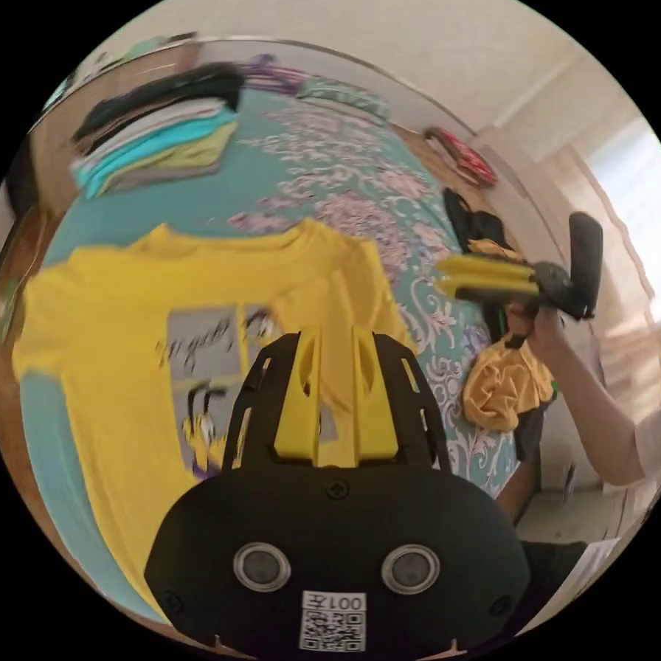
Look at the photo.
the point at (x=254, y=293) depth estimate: 277 mm
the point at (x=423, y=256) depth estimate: 457 mm
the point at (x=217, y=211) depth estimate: 311 mm
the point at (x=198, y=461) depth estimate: 186 mm
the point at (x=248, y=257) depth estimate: 292 mm
